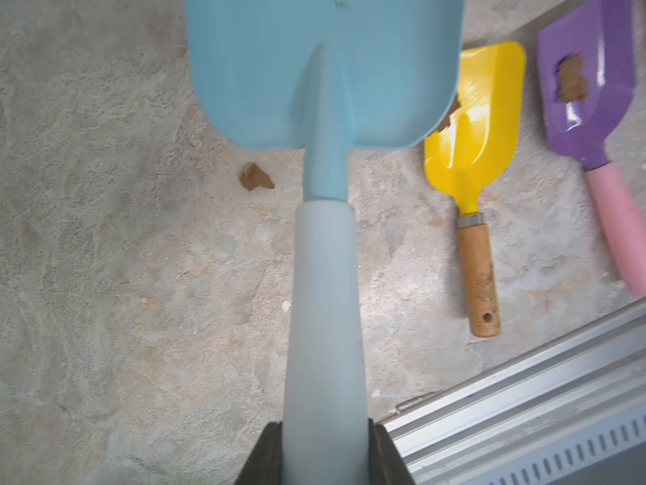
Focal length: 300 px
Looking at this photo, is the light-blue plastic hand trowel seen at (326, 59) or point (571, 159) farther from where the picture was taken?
Point (571, 159)

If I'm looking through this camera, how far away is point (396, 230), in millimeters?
237 mm

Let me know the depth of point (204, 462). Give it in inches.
10.3 in

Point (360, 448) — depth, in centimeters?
6.3 cm

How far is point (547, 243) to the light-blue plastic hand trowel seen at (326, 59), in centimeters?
23.9 cm

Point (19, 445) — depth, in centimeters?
25.6 cm

